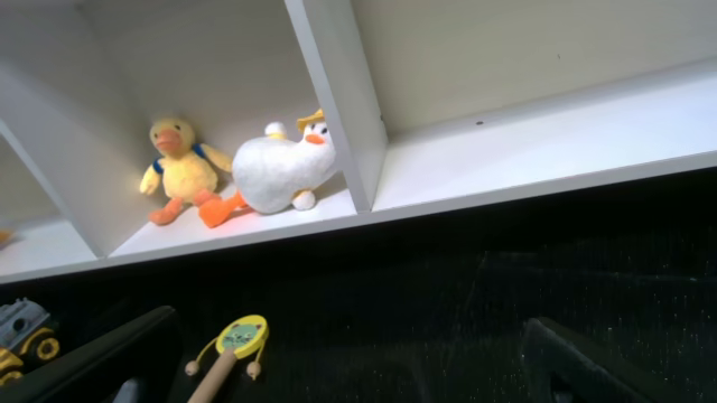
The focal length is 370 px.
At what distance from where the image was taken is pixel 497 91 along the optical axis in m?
0.445

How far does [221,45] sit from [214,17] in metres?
0.030

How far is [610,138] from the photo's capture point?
30.9cm

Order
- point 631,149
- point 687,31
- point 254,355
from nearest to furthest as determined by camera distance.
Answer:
1. point 631,149
2. point 254,355
3. point 687,31

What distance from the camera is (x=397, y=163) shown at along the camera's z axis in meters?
0.393

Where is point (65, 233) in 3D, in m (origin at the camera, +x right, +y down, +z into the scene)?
(-0.429, 0.042, 0.537)

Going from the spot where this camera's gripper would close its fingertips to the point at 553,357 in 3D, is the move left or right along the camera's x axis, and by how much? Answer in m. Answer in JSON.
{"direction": "right", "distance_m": 0.046}

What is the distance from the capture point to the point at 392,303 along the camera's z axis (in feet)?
1.132

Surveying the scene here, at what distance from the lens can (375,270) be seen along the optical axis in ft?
1.301

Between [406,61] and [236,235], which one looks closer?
[236,235]

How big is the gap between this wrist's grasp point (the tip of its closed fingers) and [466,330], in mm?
225

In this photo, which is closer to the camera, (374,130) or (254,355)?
(254,355)

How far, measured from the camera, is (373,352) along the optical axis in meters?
0.302

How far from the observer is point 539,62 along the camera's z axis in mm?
422

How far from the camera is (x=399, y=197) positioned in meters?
0.324

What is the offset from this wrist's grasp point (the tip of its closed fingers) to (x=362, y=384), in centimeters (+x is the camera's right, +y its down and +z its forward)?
(0.4, 10.7, 18.0)

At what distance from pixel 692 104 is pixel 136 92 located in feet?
1.981

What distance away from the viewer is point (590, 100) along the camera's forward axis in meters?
0.392

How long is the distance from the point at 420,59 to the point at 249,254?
1.119 feet

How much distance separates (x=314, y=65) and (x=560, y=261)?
0.269m

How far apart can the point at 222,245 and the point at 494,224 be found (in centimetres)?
28.6

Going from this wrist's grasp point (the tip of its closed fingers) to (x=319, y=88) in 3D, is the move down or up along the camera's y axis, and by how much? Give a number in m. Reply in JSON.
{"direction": "up", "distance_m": 0.117}

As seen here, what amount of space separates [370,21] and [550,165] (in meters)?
0.259

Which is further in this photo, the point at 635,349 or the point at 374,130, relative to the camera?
the point at 374,130

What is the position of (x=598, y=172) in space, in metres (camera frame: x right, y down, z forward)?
(0.180, -0.024, 0.270)

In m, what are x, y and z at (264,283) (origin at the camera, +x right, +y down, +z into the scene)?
(-0.109, 0.094, 0.437)

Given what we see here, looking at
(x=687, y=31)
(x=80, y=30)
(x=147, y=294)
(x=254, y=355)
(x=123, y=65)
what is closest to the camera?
(x=254, y=355)
